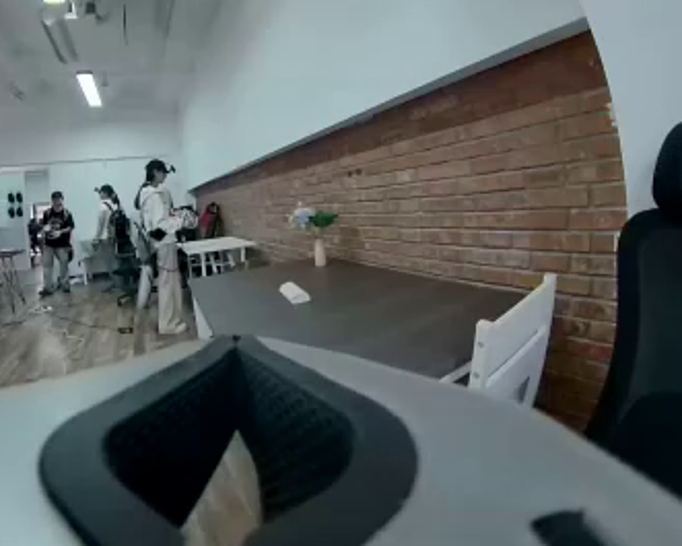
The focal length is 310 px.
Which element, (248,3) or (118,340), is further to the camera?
(118,340)

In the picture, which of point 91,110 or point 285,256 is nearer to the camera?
point 285,256

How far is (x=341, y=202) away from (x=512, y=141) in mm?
915

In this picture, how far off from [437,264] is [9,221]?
6192 millimetres

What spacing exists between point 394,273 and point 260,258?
166.3 centimetres

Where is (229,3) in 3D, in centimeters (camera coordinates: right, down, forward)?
(-78.6, -222.4, 184.3)

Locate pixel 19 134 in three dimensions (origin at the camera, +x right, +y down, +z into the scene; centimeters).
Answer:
(-510.7, -198.6, 291.1)

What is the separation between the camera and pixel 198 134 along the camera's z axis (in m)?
3.380

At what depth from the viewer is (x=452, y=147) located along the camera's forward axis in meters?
1.051

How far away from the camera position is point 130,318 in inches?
109.90

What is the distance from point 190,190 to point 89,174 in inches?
71.39

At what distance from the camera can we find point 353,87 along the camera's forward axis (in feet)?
3.774

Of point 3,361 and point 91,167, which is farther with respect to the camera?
point 91,167

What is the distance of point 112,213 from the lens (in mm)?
3277

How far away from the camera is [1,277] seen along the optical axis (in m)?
3.176

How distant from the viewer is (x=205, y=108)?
2973 millimetres

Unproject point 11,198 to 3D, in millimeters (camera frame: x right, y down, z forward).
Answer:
(-5426, -913, 3228)

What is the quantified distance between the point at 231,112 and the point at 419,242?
199.5cm

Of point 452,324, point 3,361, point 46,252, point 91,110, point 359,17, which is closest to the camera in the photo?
point 452,324

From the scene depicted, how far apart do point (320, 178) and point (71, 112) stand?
16.186ft

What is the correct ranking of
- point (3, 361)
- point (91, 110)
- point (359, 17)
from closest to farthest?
point (359, 17), point (3, 361), point (91, 110)

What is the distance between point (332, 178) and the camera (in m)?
1.642

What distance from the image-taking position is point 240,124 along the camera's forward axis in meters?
2.208
